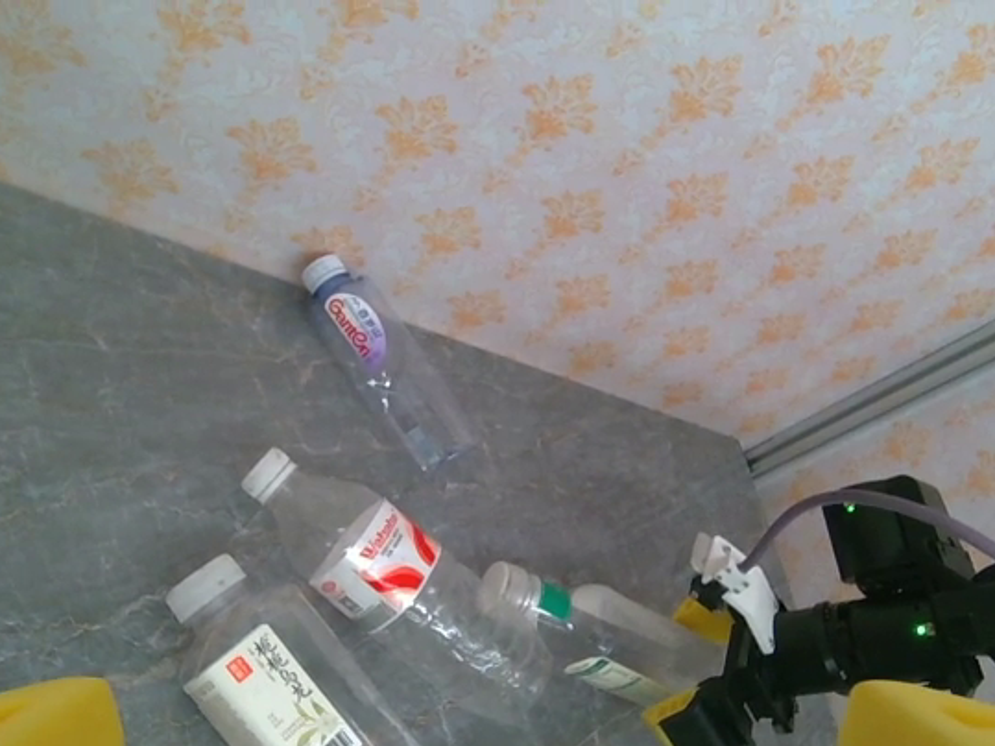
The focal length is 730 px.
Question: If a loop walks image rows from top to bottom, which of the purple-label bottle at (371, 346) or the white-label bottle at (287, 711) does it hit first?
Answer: the purple-label bottle

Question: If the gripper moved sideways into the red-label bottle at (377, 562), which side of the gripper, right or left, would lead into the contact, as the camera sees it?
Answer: left

